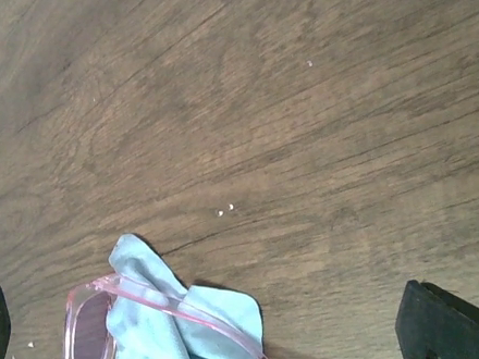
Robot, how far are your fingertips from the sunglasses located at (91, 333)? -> 7.6 inches.
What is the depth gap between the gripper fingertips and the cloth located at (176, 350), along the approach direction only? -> 3.6 inches.
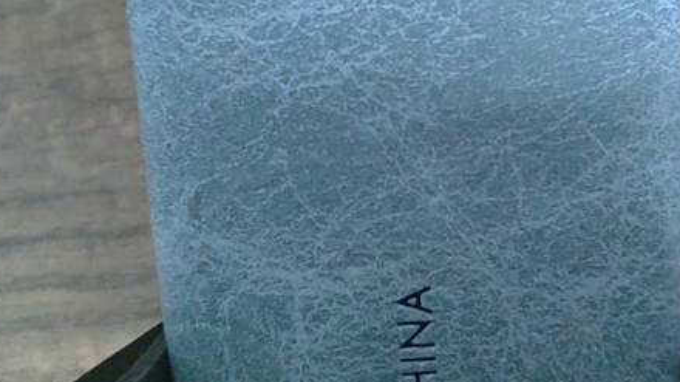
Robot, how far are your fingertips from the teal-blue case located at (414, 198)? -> 1.4 inches.
